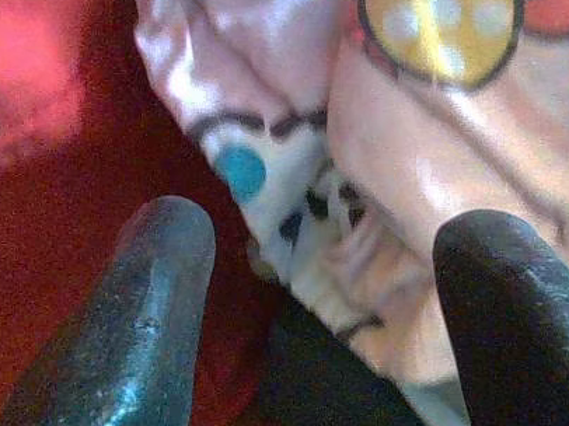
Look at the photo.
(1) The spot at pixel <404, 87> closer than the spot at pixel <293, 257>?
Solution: yep
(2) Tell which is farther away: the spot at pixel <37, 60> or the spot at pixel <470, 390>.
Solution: spot at pixel <37, 60>
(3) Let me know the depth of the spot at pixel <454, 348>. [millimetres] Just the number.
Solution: 98
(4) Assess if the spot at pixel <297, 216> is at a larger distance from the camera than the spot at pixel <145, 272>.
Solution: yep
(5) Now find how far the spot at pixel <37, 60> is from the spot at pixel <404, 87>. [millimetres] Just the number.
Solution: 149
